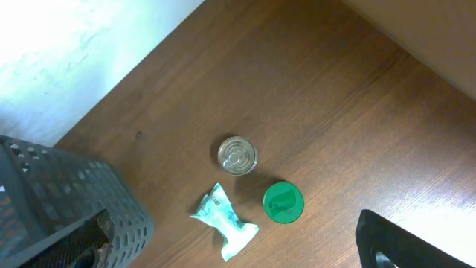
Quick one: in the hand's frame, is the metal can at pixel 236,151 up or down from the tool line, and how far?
down: 16 centimeters

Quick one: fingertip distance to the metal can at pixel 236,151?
roughly 38 centimeters

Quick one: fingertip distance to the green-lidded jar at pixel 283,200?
roughly 31 centimeters

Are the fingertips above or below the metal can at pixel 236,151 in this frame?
below

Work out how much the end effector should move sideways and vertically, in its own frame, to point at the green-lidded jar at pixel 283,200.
right: 8 centimeters, down: 19 centimeters

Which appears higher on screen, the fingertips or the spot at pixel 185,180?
the spot at pixel 185,180

